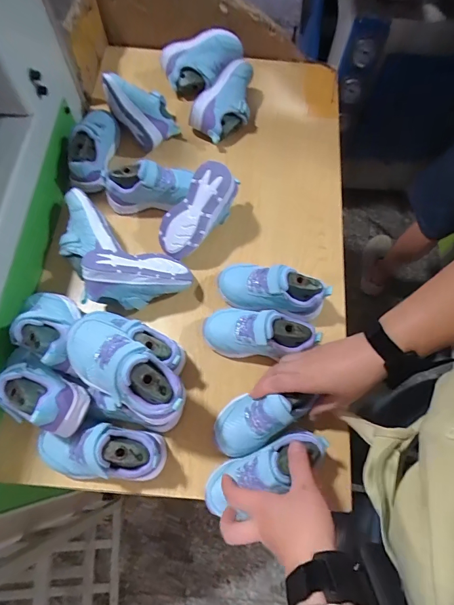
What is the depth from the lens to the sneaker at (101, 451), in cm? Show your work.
Edges: (37, 450), (167, 452)
Real span parallel to the image plane ≈ 15.7 cm
Span in pixels = sqrt((167 - 37)^2 + (452 - 450)^2) = 130 px
Focal length ≈ 380 px
Distance = focal length * real span / span in pixels = 380 * 15.7 / 130 = 45.9 cm
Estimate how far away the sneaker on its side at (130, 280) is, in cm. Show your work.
Edges: (81, 274), (192, 282)
Real span parallel to the image plane ≈ 16.1 cm
Span in pixels = sqrt((192 - 81)^2 + (282 - 274)^2) = 111 px
Distance = focal length * real span / span in pixels = 380 * 16.1 / 111 = 55.1 cm
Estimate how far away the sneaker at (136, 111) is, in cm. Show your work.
Edges: (107, 72), (168, 139)
Real span parallel to the image plane ≈ 15.6 cm
Span in pixels = sqrt((168 - 107)^2 + (139 - 72)^2) = 91 px
Distance = focal length * real span / span in pixels = 380 * 15.6 / 91 = 65.1 cm
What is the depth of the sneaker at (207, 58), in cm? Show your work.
Edges: (167, 77), (240, 41)
Real span parallel to the image plane ≈ 15.2 cm
Span in pixels = sqrt((240 - 167)^2 + (77 - 41)^2) = 81 px
Distance = focal length * real span / span in pixels = 380 * 15.2 / 81 = 71.3 cm
